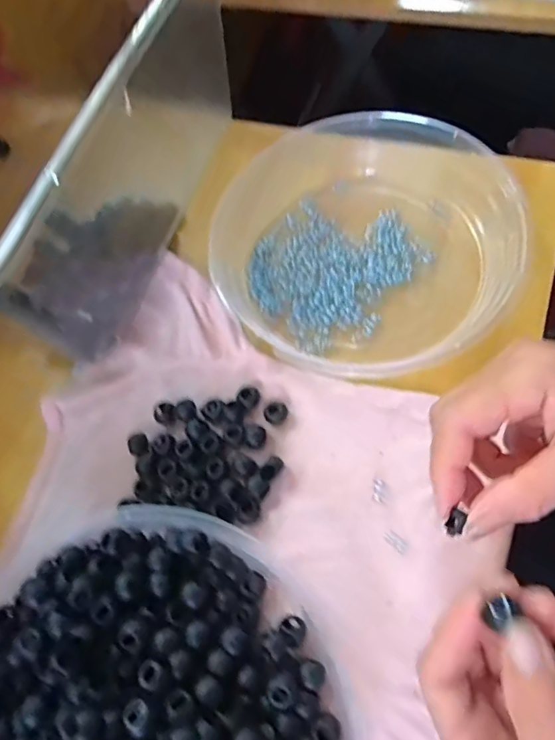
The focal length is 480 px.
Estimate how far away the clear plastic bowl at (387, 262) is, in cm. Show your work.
Opposite edges: (207, 245), (529, 245)
True size ≈ 22.8 cm
Apparent size = 529 - 207 = 322 px
Depth = focal length × true size / apparent size = 480 × 22.8 / 322 = 34.0 cm
